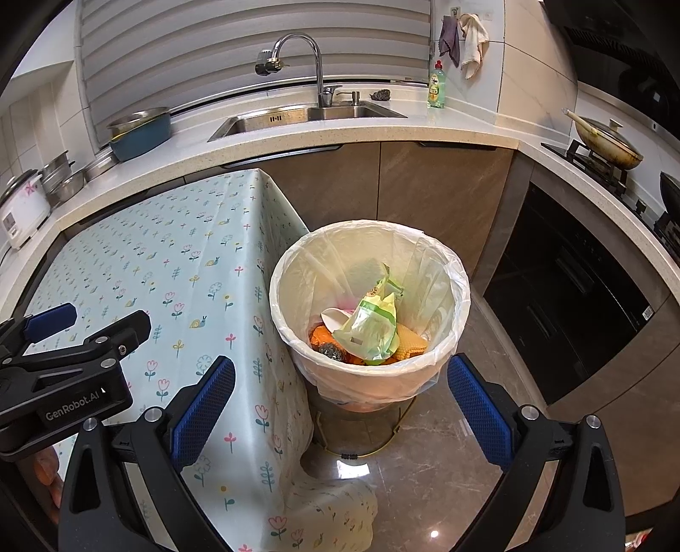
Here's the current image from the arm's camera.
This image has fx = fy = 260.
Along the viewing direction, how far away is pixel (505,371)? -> 909 mm.
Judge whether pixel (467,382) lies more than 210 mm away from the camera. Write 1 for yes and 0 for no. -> 0
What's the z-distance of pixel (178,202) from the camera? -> 464 mm.
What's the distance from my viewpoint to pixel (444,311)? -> 349 mm.
